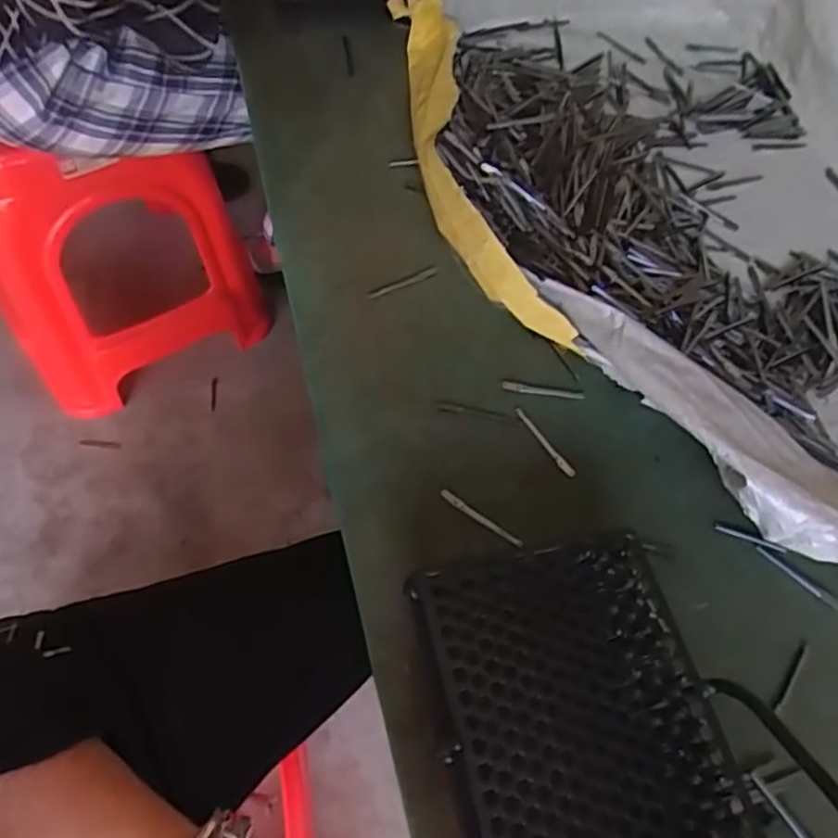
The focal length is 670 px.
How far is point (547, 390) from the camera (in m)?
0.531
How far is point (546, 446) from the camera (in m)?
0.509
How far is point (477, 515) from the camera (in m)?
0.475
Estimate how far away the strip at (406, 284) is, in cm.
57.3
